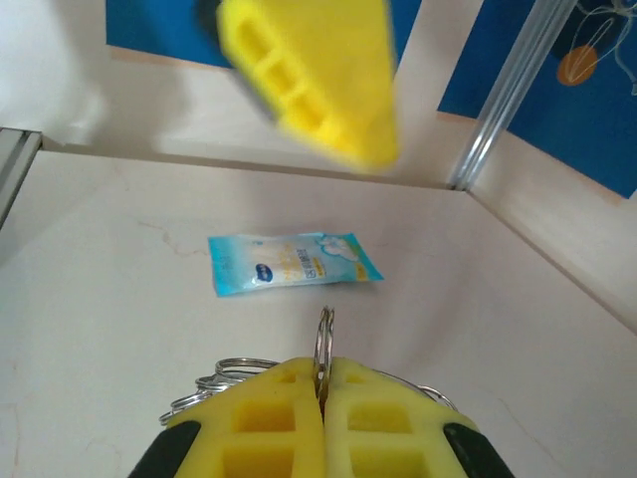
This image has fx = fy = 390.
**which of the spot at pixel (241, 126) and the spot at pixel (257, 256) does the camera see from farther away**
spot at pixel (241, 126)

**How far is the light blue flat packet at (289, 260) from me, looking through this camera (meters)? Roughly is fine.**
0.41

**Not the pixel distance, the real one: how far is the spot at pixel (257, 256) from the light blue flat packet at (289, 260) (meters)? Roughly is fine.**
0.03

**Estimate depth: the spot at pixel (104, 154). I need it in meters. Roughly is fine.**
0.55

**Where along the depth axis is the spot at pixel (87, 110), counting from the camera (meters)? Roughly is fine.**
0.51

